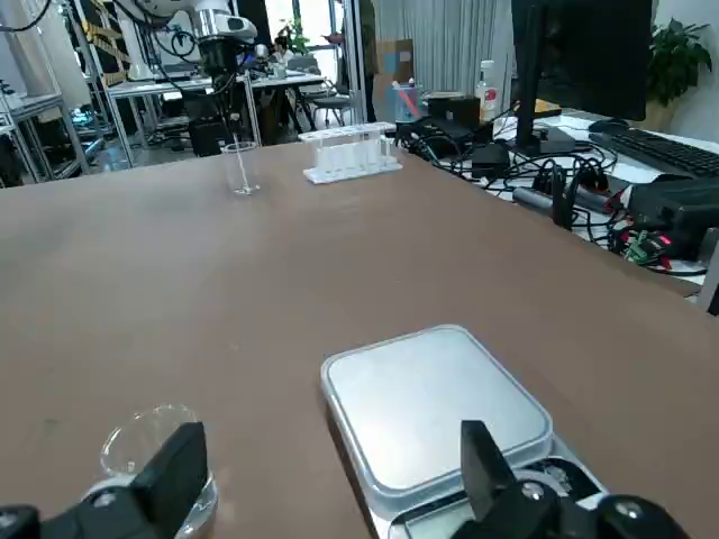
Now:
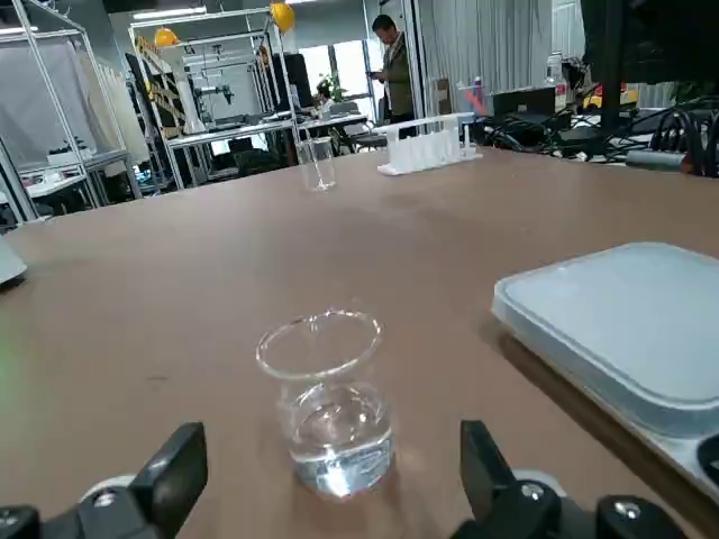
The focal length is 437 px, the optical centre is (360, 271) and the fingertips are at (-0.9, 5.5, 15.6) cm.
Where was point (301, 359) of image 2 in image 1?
[138, 453]
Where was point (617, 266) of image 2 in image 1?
[417, 351]
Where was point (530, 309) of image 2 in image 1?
[337, 391]
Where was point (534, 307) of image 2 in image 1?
[341, 389]
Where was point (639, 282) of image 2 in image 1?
[424, 370]
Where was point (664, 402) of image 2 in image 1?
[378, 489]
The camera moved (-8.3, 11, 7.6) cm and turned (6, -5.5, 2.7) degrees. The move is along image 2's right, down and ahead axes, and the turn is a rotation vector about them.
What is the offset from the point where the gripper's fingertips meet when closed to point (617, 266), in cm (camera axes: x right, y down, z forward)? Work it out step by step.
Match in image 1: (417, 351)
Lens distortion: small
With the camera's turn undone = (417, 351) rotated by (-6, 5.5, -2.7) degrees = (467, 397)
Disparity in x = 467 − 617 = -150 px
Pixels from centre = 467 − 360 = 107 px
Depth = (focal length × move right − pixels from centre × move ahead) ÷ disparity = (437 × (-8.3) − 107 × 7.6) ÷ (-150) = (-3627.1 − 813.2) ÷ (-150) = -4440.3 ÷ (-150) = 29.6 cm
Right of the camera ≈ 17.6 cm
Down from the camera ≈ -0.3 cm
From the fingertips = (right, down, depth) − fingertips = (17.6, -0.3, 29.6) − (-0.9, 5.5, 15.6) = (18.5, -5.8, 14.0) cm
Between the fingers? no
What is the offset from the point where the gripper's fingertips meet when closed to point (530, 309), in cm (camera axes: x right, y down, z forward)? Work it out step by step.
Match in image 1: (337, 391)
Lens distortion: small
With the camera's turn undone = (337, 391) rotated by (-6, 5.5, -2.7) degrees = (386, 442)
Disparity in x = 386 − 530 = -144 px
Pixels from centre = 386 − 360 = 26 px
Depth = (focal length × move right − pixels from centre × move ahead) ÷ disparity = (437 × (-8.3) − 26 × 7.6) ÷ (-144) = (-3627.1 − 197.6) ÷ (-144) = -3824.7 ÷ (-144) = 26.6 cm
Right of the camera = (x − centre x) × depth ÷ focal length = (530 − 360) × 26.6 ÷ 437 = 10.3 cm
Down from the camera = (y − centre y) × depth ÷ focal length = (309 − 271) × 26.6 ÷ 437 = 2.3 cm
From the fingertips = (right, down, depth) − fingertips = (10.3, 2.3, 26.6) − (-0.9, 5.5, 15.6) = (11.2, -3.2, 11.0) cm
Between the fingers? no
